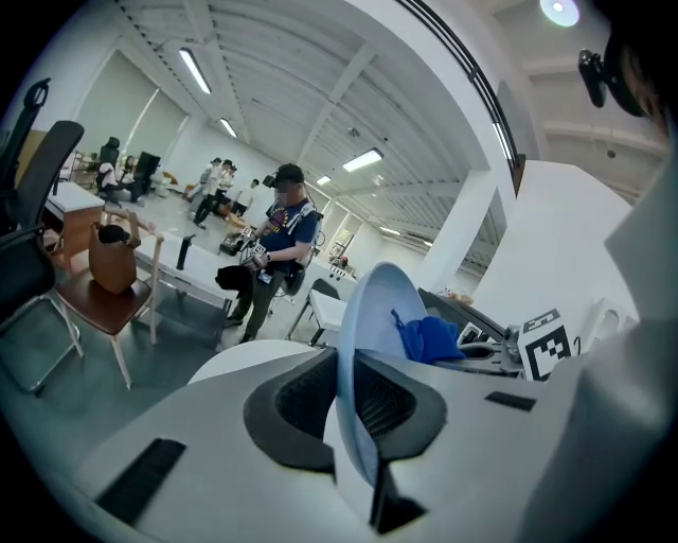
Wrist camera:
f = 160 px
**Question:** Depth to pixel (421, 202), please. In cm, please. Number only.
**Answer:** 301

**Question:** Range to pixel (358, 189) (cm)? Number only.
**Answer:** 426

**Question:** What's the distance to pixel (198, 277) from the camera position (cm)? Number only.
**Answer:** 69

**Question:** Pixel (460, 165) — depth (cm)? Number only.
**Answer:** 149

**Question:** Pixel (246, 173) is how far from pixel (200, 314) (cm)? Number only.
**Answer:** 489

